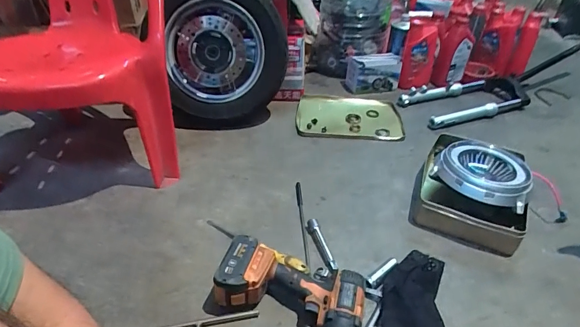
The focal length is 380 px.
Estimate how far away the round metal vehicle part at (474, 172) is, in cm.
82.4
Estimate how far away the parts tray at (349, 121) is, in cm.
114.1
